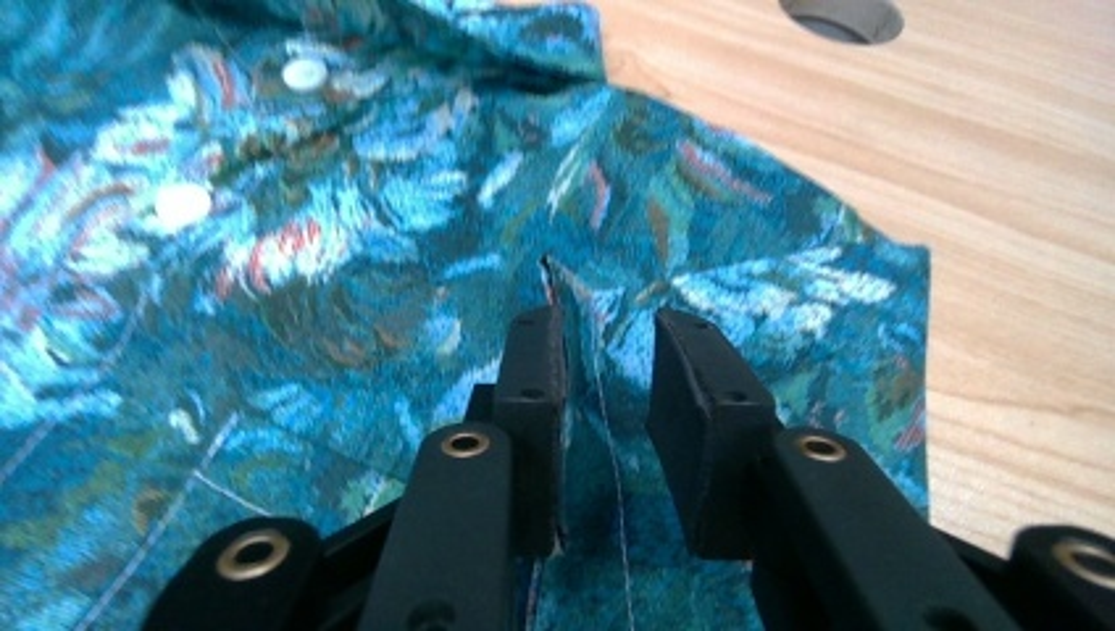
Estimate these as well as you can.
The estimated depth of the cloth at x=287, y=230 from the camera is 14.4 cm.
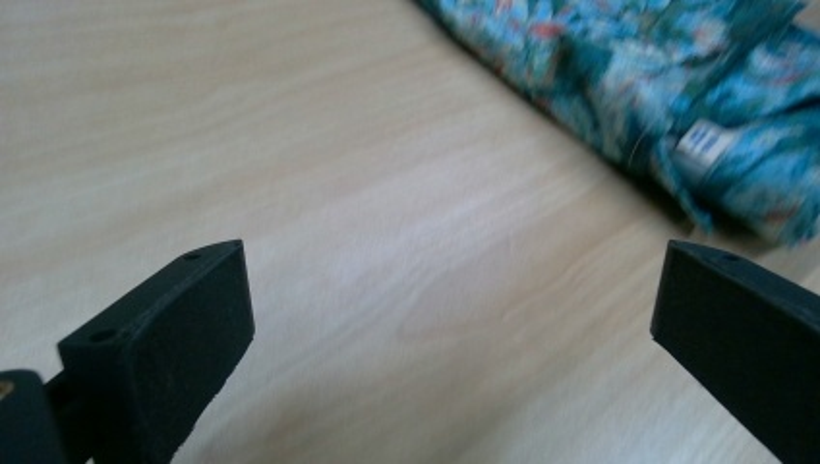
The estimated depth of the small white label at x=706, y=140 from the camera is 16.4 cm.
